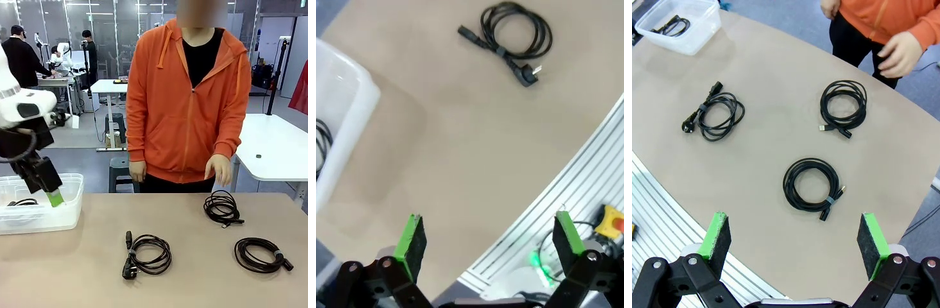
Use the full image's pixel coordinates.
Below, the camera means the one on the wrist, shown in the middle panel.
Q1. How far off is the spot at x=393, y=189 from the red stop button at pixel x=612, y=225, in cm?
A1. 56.0 centimeters

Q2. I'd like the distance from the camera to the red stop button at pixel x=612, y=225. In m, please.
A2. 0.534 meters

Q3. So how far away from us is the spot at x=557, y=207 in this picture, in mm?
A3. 595 millimeters

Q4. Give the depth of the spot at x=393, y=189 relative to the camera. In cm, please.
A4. 44.3 centimeters

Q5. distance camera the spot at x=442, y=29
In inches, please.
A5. 15.8 inches

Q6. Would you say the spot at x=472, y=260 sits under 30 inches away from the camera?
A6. yes

